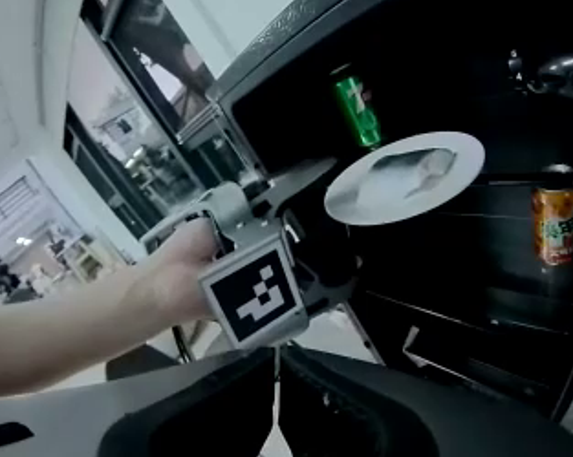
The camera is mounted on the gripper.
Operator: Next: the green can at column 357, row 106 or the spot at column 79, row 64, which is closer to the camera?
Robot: the green can at column 357, row 106
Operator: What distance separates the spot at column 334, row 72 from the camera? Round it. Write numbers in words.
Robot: thirty-two centimetres
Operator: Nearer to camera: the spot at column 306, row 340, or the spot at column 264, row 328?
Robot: the spot at column 264, row 328
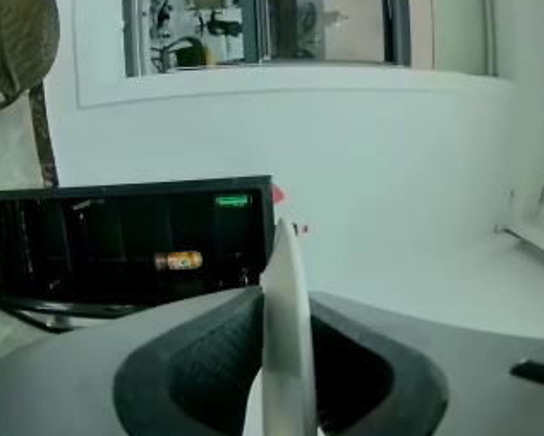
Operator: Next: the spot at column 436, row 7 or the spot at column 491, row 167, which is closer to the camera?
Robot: the spot at column 436, row 7
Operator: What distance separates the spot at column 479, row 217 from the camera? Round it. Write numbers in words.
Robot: one hundred forty-three centimetres
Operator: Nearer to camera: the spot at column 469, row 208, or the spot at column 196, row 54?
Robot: the spot at column 196, row 54
